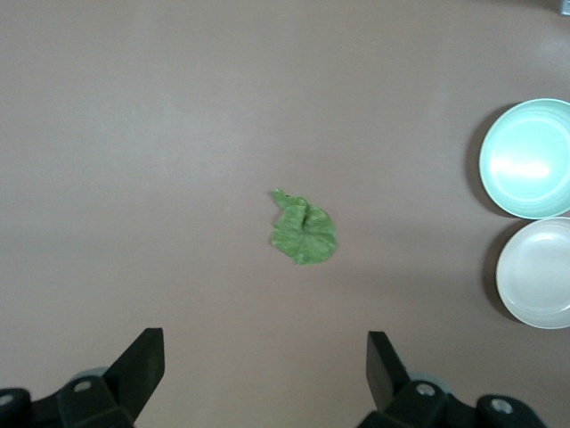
Does the lettuce measure less than 2 inches from side to side?
A: Yes
B: No
=> B
What's the distance to the lettuce from the camera position?
A: 35 inches
B: 24 inches
=> B
